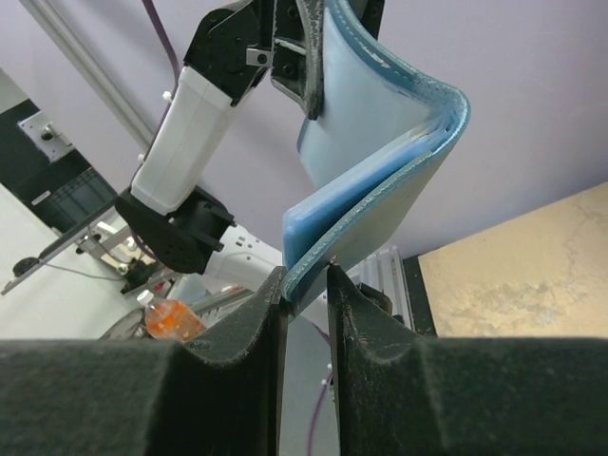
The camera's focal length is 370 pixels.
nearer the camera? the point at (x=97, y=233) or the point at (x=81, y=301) the point at (x=97, y=233)
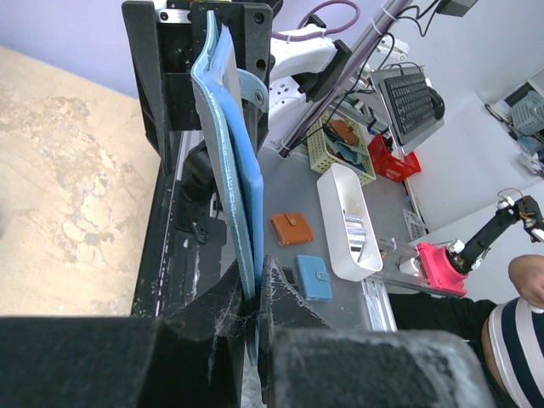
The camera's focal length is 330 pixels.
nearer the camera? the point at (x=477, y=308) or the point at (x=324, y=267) the point at (x=324, y=267)
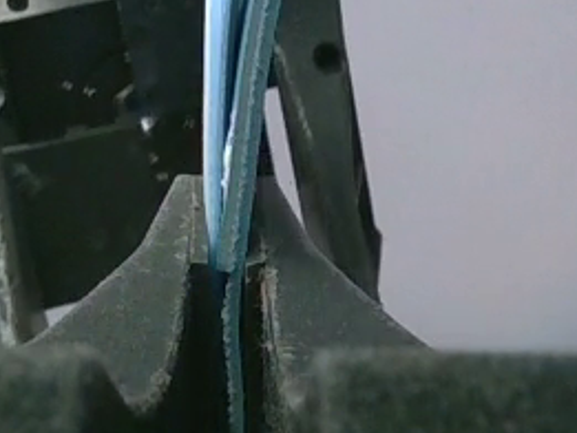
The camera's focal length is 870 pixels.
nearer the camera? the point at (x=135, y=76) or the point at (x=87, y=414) the point at (x=87, y=414)
